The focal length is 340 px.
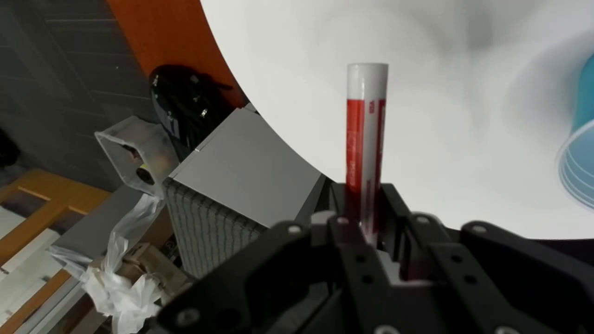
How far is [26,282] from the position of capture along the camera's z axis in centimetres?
408.6

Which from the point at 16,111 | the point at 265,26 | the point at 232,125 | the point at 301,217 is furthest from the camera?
the point at 16,111

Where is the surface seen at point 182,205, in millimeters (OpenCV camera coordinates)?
(-428, 138, 1239)

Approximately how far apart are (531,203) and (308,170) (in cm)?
95.7

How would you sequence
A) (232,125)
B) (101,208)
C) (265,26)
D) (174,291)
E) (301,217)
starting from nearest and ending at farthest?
(265,26) → (301,217) → (232,125) → (174,291) → (101,208)

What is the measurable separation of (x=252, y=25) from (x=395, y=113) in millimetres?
191

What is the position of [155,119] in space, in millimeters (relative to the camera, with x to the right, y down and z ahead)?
(-830, -276, 1962)

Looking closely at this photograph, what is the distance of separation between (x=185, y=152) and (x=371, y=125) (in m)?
1.980

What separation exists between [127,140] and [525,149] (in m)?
1.932

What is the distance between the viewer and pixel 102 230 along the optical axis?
233.6cm

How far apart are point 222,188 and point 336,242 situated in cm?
114.8

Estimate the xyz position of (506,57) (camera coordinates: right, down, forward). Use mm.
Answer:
(182, -98, 301)

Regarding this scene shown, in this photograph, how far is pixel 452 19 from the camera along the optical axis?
0.979ft

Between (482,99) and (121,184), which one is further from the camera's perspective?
(121,184)

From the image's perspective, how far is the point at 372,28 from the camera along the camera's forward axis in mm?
333

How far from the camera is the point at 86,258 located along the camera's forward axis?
2179 millimetres

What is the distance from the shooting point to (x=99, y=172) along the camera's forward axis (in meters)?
2.909

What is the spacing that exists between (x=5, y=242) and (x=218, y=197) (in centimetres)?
298.6

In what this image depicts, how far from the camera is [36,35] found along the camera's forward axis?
192.8cm

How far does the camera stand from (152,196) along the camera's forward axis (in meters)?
2.270

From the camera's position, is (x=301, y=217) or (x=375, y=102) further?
(x=301, y=217)

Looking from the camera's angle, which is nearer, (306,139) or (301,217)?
(306,139)

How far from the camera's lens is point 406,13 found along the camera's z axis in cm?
31.2
